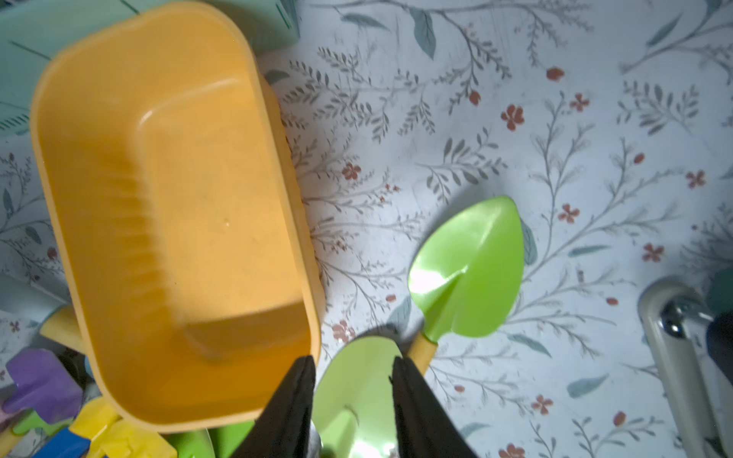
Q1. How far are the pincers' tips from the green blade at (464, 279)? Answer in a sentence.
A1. The gap between the jaw tips and the green blade at (464, 279) is about 133 mm.

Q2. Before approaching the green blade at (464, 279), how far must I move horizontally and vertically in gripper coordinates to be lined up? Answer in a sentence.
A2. The in-plane displacement from the gripper axis to the green blade at (464, 279) amounts to 83 mm right and 36 mm down.

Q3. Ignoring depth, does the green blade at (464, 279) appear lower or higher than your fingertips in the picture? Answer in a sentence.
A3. In the picture, the green blade at (464, 279) appears higher than the fingertips.

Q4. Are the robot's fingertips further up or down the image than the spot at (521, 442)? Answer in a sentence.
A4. The robot's fingertips are further up in the image.

